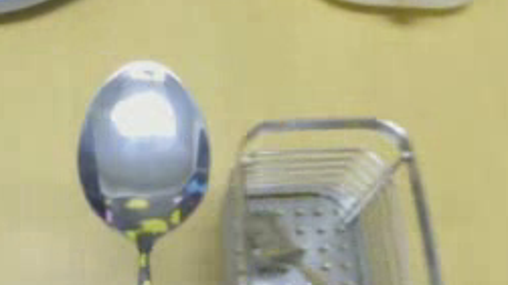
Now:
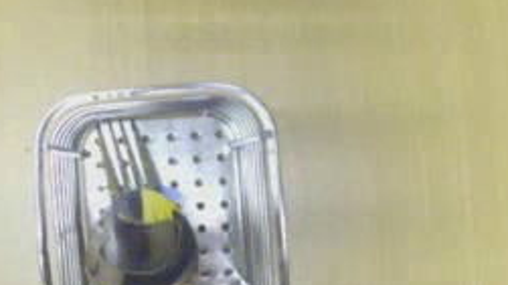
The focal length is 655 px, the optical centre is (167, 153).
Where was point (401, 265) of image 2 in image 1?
out of view
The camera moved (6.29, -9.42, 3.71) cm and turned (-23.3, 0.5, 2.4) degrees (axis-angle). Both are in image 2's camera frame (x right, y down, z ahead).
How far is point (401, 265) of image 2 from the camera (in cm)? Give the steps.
Same point in image 1: out of view, so can't triangulate
Depth by eye ≈ 29.4 cm
